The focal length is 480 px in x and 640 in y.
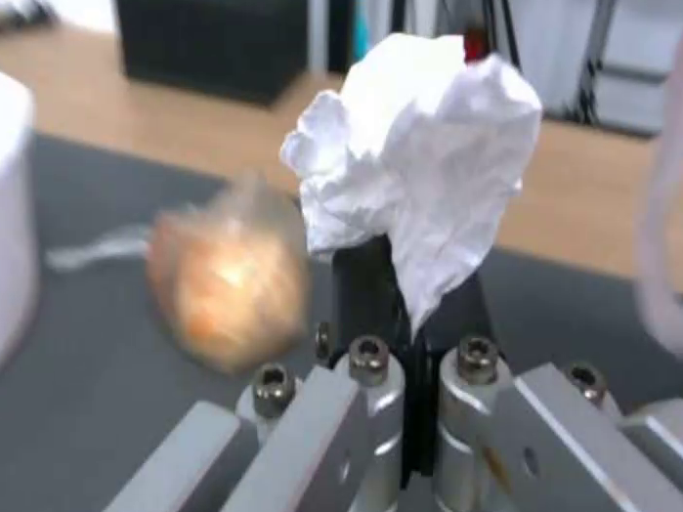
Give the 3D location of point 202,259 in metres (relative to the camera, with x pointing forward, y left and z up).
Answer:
(0.265, 0.076, -0.001)

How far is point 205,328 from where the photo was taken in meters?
0.265

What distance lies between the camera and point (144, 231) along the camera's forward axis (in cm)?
36.4

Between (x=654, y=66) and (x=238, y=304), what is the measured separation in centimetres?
280.5

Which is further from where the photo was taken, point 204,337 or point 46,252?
point 46,252

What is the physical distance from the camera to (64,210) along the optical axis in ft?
1.236

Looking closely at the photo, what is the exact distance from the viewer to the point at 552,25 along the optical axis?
2.488 meters

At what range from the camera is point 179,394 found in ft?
0.889

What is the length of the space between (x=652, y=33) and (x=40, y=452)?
285.2 cm

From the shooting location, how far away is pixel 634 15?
2319 millimetres

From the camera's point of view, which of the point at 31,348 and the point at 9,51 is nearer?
the point at 31,348

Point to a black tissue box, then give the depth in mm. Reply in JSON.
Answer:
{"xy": [209, 32], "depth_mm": 524}

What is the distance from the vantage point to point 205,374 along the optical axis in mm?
281

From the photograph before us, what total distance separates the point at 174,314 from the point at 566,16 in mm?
2706

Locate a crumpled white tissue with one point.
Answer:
[420,168]

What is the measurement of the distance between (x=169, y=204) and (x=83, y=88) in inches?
9.17

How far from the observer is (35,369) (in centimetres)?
27.9

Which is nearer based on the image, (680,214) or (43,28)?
(680,214)

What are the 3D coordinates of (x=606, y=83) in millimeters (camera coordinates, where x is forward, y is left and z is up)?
(2457, -1400, 684)
